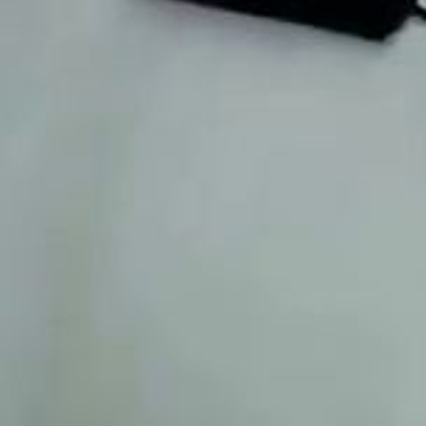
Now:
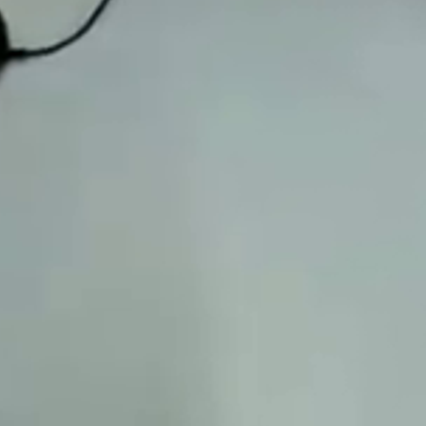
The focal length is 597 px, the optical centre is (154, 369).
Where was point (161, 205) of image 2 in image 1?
out of view
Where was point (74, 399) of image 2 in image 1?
out of view
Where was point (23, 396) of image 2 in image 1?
out of view
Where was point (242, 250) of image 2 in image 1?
out of view
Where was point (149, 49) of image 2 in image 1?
out of view
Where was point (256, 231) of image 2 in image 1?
out of view
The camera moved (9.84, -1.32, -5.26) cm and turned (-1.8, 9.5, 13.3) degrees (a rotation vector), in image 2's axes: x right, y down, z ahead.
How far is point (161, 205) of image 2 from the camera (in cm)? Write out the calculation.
Same point in image 1: out of view, so can't triangulate
Depth by eye ≈ 22.5 cm
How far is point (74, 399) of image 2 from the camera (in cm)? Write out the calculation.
Same point in image 1: out of view, so can't triangulate
Depth by eye ≈ 20.2 cm
